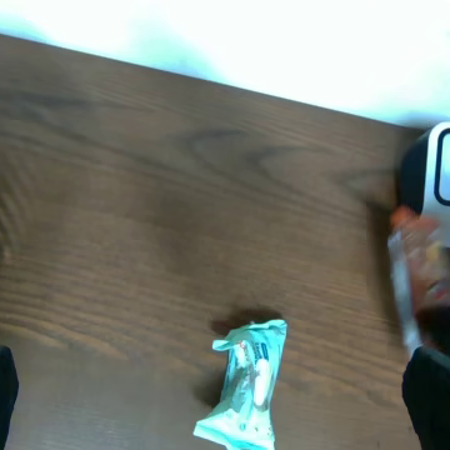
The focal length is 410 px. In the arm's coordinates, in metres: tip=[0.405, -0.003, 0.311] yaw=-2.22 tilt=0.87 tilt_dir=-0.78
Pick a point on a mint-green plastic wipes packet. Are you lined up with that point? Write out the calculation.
Mint-green plastic wipes packet: pixel (238, 425)
Going straight down, the gripper lands at: (155, 390)
Offset right in the picture ≈ 0.070 m
Offset up in the picture ≈ -0.028 m
Picture right, in the arm's axes = (cos(yaw), sin(yaw)) = (cos(-2.22), sin(-2.22)) = (-0.605, -0.797)
Picture up, in the arm's axes = (-sin(yaw), cos(yaw)) = (0.797, -0.605)
Move = offset right × picture right + offset up × picture up = 0.070 × (-0.605, -0.797) + (-0.028) × (0.797, -0.605) = (-0.065, -0.039) m
New position = tip + move = (0.405, -0.003) + (-0.065, -0.039) = (0.340, -0.042) m
Distance to move = √((-0.065)² + (-0.039)²) = 0.076 m
Lined up (within 0.02 m)? 0.076 ≥ 0.02, so no
